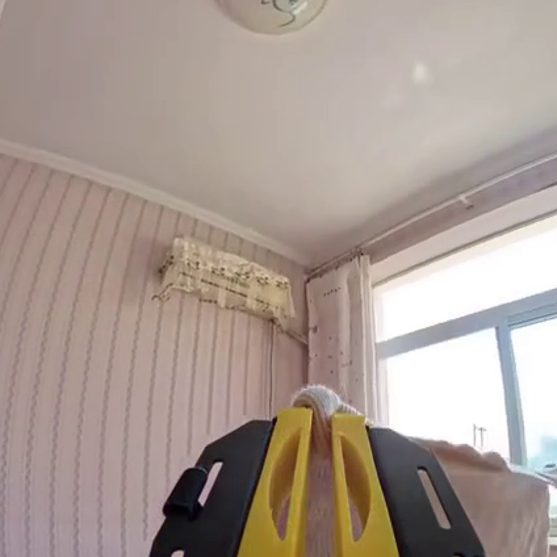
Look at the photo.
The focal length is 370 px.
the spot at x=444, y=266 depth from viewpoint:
2.46 metres
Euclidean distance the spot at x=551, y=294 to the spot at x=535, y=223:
0.47 metres
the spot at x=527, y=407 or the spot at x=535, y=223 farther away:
the spot at x=535, y=223
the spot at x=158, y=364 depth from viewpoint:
2.04 metres
